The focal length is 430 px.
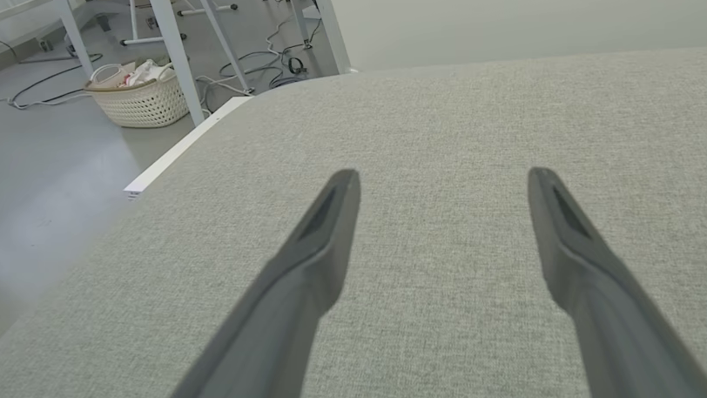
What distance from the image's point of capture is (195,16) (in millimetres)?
2791

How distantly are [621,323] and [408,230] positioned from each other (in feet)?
0.671

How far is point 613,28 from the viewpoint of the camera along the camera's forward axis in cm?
55.3

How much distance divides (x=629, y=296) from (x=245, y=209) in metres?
0.299

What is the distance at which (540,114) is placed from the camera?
31.3 centimetres

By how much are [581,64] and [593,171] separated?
18.0 cm

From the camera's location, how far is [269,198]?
339 millimetres

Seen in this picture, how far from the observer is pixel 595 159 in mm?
257

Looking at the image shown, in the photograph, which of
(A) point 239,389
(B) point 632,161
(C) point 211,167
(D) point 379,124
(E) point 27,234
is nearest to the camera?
(A) point 239,389

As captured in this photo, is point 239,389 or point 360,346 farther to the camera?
point 360,346

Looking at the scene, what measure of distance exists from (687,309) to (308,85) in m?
0.441

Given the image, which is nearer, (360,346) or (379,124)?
(360,346)

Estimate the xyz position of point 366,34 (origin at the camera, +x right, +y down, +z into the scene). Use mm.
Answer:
(23, -297, 746)

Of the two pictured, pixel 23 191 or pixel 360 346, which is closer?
pixel 360 346

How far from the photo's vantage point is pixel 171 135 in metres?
1.549

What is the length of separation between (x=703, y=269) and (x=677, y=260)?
1.2 cm

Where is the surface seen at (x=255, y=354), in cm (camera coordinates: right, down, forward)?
(-1.4, 2.3, 6.8)

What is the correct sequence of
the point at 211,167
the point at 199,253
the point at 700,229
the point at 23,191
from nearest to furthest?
the point at 700,229, the point at 199,253, the point at 211,167, the point at 23,191

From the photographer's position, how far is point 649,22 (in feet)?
1.718

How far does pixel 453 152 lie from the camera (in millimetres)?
308

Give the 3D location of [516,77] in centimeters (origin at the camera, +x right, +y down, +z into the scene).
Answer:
(15.7, -11.8, 38.1)

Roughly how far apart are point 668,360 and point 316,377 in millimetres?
187

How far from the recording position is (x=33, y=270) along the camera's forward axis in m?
1.254
